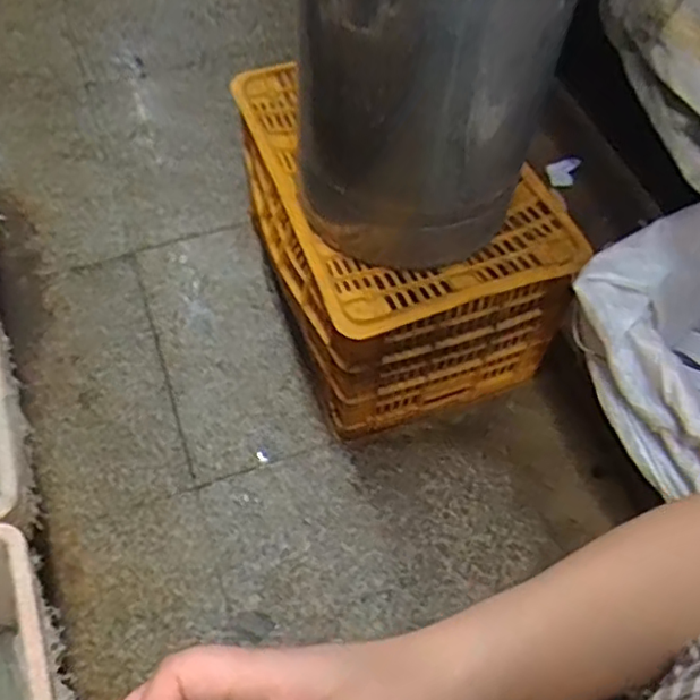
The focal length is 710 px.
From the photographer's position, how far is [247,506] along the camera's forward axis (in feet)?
4.572

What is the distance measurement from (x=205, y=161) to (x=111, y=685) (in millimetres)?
1292

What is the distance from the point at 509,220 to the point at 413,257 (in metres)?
0.214

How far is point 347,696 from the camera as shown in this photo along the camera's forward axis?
255mm

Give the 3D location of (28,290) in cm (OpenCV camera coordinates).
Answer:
(-74.9, -13.9, 166.6)

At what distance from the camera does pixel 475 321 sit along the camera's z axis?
124.3cm

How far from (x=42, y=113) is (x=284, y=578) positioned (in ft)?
4.880

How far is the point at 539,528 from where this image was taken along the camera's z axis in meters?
1.388

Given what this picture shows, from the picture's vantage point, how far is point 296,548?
134.7 cm

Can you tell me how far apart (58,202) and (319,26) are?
3.651 feet

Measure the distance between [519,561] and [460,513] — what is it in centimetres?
13.9

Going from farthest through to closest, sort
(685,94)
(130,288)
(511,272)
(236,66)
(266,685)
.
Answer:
(236,66) > (130,288) > (511,272) > (685,94) > (266,685)

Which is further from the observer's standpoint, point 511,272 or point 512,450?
point 512,450

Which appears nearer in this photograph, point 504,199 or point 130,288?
point 504,199

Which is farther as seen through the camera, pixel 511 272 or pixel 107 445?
pixel 107 445

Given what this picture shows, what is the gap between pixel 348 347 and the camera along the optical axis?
1187 mm

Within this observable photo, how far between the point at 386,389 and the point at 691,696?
1093mm

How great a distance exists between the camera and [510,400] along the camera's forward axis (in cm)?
152.2

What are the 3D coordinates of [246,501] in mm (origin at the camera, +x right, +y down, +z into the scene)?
(-203, 297, 1402)

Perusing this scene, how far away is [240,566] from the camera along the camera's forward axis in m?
1.322

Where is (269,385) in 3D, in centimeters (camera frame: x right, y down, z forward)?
(-17.5, 7.7, 154.8)

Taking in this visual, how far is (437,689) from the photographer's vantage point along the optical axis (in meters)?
0.266

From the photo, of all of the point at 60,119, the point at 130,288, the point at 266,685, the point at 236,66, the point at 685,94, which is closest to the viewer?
the point at 266,685
